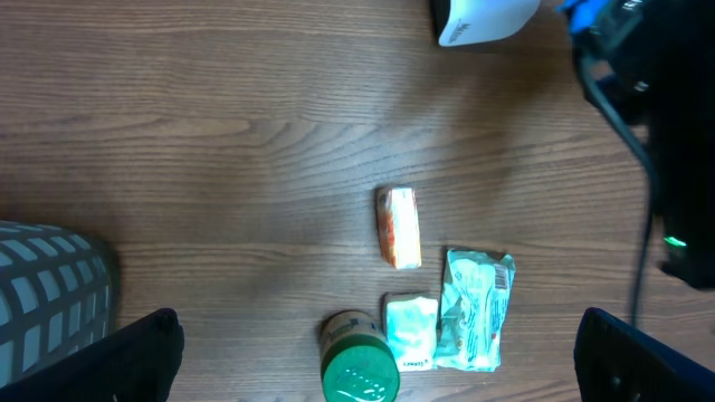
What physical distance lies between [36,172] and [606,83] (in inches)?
18.49

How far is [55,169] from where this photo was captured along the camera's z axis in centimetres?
33.9

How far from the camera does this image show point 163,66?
34.6 centimetres

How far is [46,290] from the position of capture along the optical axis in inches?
8.94

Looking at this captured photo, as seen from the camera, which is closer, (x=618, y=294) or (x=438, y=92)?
(x=438, y=92)

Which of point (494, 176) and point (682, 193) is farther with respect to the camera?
point (494, 176)

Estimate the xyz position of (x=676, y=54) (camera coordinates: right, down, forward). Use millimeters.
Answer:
(166, -77, 188)

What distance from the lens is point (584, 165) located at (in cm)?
40.6

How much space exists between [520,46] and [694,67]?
0.230 m

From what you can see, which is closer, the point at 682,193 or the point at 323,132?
the point at 682,193

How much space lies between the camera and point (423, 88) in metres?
0.379

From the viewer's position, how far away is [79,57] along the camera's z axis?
0.337 metres

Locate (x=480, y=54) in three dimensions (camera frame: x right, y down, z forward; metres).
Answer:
(0.130, -0.157, 0.385)

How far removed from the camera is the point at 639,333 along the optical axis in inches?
2.84

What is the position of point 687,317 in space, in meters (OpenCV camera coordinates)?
(0.395, 0.139, 0.433)

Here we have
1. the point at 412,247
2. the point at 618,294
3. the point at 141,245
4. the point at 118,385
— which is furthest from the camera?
the point at 618,294

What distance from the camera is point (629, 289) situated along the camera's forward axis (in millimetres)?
421

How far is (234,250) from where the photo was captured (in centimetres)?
36.3

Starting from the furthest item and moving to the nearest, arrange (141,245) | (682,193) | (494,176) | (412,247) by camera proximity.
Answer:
(494,176), (141,245), (412,247), (682,193)

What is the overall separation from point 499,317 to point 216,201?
1.010ft

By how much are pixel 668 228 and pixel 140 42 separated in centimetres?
43.3

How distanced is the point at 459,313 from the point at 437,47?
0.906 feet

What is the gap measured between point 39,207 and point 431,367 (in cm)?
40.9
